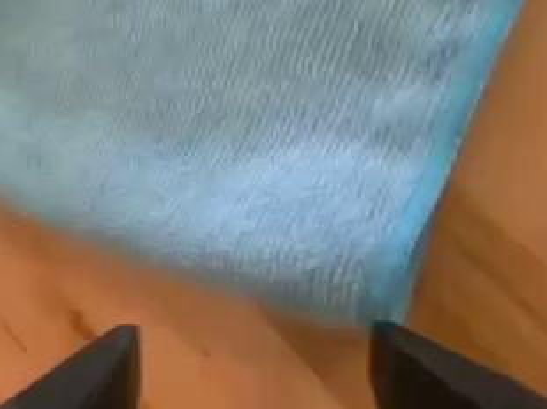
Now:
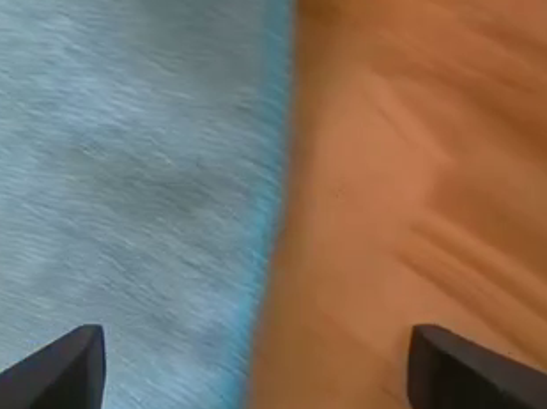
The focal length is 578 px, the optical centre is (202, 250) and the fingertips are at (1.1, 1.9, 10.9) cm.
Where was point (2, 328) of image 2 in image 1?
[176, 56]
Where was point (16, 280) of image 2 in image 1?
[206, 5]
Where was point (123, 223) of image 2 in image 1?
out of view
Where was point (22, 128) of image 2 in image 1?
out of view
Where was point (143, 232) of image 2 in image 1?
out of view
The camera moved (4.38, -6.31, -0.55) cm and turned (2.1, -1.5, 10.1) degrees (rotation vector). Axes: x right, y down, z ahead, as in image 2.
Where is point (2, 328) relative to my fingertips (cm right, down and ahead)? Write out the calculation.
In image 1: (176, 56)
Lens distortion: small
Without the rotation = (176, 56) rotated by (-2.1, 1.5, -10.1) degrees = (160, 86)
Disparity in y = 86 - 328 = -242 px
Pixels from centre = 86 - 250 = -164 px
Depth = (focal length * move down - pixels from centre * move ahead) / disparity = (578 * (-6.31) - (-164) * (-0.55)) / (-242) = (-3647.18 - 90.2) / (-242) = -3737.38 / (-242) = 15.4 cm
Right of the camera = (x - centre x) * depth / focal length = (2 - 202) * 15.4 / 578 = -5.3 cm
Down from the camera = (y - centre y) * depth / focal length = (328 - 250) * 15.4 / 578 = 2.1 cm
From the fingertips = (right, down, depth) - fingertips = (-5.3, 2.1, 15.4) - (1.1, 1.9, 10.9) = (-6.4, 0.2, 4.5) cm
Would the fingertips close on that exact spot? no
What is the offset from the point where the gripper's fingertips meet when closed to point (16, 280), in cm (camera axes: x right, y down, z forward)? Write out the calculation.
In image 1: (206, 5)
Lens distortion: small
Without the rotation = (206, 5) rotated by (-2.1, 1.5, -10.1) degrees = (180, 31)
Disparity in y = 31 - 280 = -249 px
Pixels from centre = 31 - 250 = -219 px
Depth = (focal length * move down - pixels from centre * move ahead) / disparity = (578 * (-6.31) - (-219) * (-0.55)) / (-249) = (-3647.18 - 120.45) / (-249) = -3767.63 / (-249) = 15.1 cm
Right of the camera = (x - centre x) * depth / focal length = (16 - 202) * 15.1 / 578 = -4.9 cm
Down from the camera = (y - centre y) * depth / focal length = (280 - 250) * 15.1 / 578 = 0.8 cm
From the fingertips = (right, down, depth) - fingertips = (-4.9, 0.8, 15.1) - (1.1, 1.9, 10.9) = (-6.0, -1.1, 4.2) cm
Would the fingertips close on that exact spot? no
